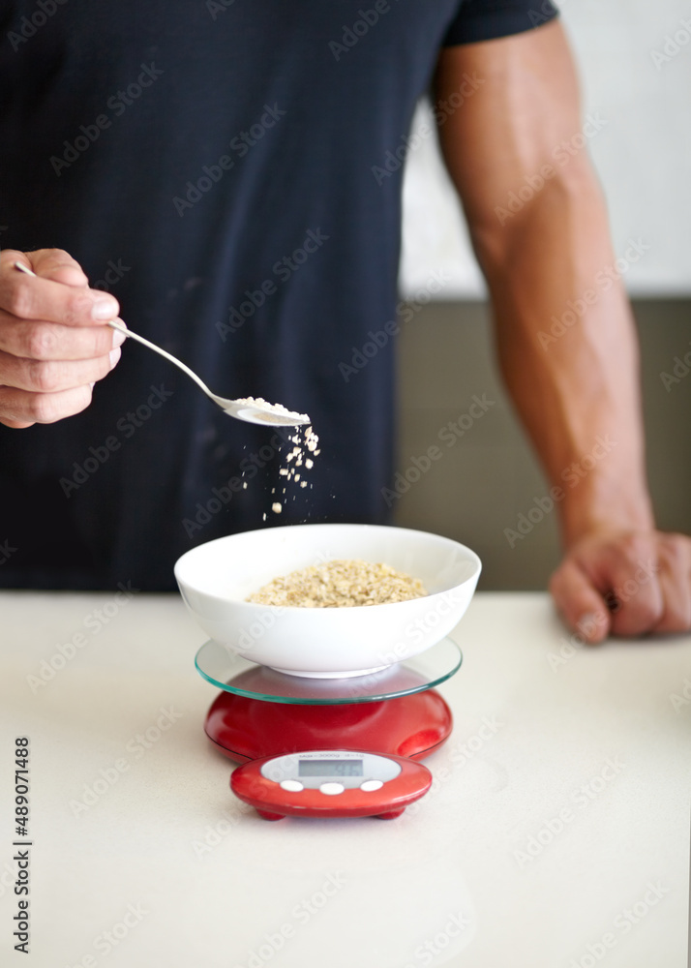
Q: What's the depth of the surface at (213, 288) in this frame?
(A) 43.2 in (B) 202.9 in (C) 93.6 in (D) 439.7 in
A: (A)
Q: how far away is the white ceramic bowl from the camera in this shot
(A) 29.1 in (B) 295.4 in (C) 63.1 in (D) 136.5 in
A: (A)
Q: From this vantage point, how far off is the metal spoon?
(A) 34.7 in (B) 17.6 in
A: (A)
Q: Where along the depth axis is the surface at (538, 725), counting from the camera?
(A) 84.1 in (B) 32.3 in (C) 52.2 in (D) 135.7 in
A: (B)
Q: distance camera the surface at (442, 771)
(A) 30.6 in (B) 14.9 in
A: (A)
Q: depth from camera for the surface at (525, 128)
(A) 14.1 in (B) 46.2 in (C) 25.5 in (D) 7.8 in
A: (B)
